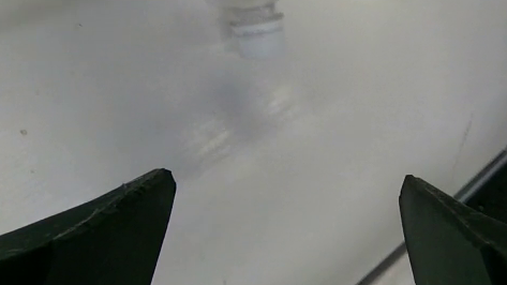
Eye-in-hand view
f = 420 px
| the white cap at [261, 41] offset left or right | left 0.02 m |
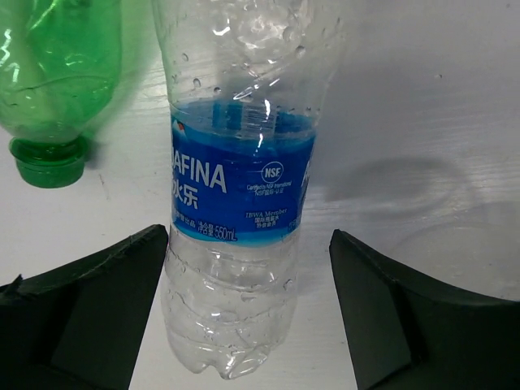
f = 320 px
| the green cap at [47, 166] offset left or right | left 0.10 m |
